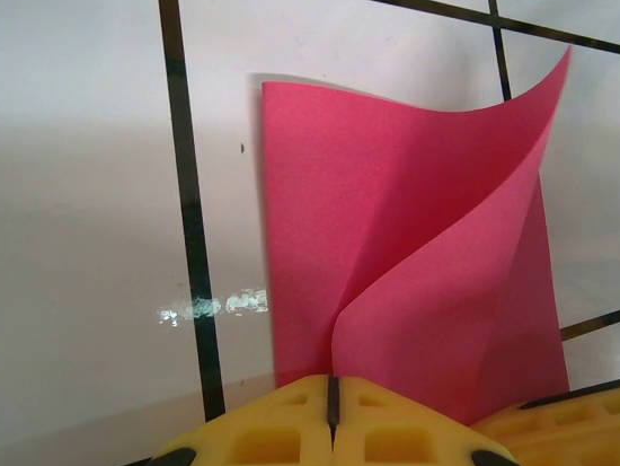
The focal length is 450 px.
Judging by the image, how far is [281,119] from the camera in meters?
0.099

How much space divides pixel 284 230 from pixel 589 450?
73 mm

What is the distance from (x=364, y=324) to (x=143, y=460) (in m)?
0.051

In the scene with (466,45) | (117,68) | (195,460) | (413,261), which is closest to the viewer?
(195,460)

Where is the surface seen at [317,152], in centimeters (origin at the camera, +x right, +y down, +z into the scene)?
(0.2, -1.8, 10.2)

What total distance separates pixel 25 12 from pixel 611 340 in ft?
0.600

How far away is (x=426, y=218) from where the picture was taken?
11.4 centimetres

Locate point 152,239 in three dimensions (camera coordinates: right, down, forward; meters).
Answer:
(-0.029, 0.001, 0.084)

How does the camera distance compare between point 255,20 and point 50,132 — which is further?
point 255,20

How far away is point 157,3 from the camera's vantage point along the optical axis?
0.090 metres

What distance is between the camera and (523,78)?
0.461 feet

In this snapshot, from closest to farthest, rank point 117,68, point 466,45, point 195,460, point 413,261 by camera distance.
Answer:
point 195,460
point 117,68
point 413,261
point 466,45

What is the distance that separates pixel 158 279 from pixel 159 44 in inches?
1.81

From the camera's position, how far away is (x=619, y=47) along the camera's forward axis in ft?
0.559

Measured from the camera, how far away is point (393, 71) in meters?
0.116

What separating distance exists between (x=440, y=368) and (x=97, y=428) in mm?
76

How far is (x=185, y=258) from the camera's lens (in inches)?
3.41

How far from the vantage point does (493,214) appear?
0.123m

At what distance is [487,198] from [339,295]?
5.4 centimetres

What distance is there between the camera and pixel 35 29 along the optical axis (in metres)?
0.080

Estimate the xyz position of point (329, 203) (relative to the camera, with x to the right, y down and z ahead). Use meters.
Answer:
(0.005, -0.007, 0.102)

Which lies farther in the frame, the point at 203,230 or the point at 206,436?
the point at 203,230

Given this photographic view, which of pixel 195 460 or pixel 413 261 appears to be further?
pixel 413 261
